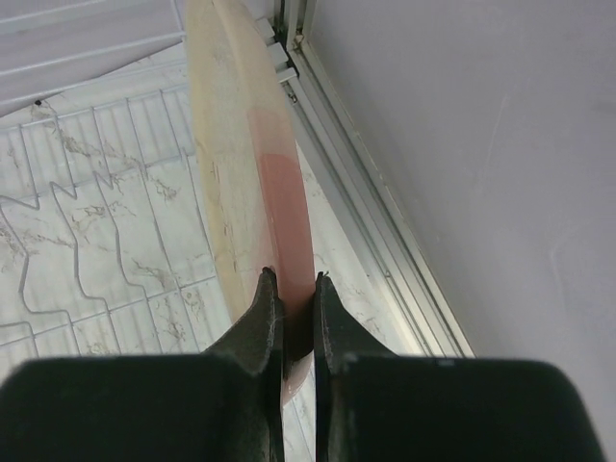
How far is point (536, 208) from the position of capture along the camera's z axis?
22.0 centimetres

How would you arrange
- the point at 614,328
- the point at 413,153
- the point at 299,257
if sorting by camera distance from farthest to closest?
the point at 413,153 → the point at 614,328 → the point at 299,257

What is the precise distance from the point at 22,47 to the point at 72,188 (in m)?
0.113

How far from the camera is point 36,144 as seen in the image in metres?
0.333

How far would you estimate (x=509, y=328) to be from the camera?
307mm

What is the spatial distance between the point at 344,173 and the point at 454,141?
0.134m

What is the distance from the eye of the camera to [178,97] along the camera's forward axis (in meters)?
0.352

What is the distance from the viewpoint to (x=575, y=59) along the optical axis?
160 mm

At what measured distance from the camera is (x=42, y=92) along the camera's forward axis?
32.8cm

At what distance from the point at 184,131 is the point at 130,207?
0.280 ft

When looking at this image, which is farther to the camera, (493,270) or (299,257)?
(493,270)

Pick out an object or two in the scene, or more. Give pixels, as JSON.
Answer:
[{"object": "plate", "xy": [250, 163]}]

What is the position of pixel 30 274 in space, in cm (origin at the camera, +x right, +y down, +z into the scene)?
(-23.9, 3.7, 32.2)

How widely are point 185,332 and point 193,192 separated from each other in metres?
0.125

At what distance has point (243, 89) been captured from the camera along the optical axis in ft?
0.375

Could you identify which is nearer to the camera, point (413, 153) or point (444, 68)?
point (444, 68)

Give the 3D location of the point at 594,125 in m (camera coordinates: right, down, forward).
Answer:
(0.128, -0.047, 0.166)

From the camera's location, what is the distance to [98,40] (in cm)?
30.8
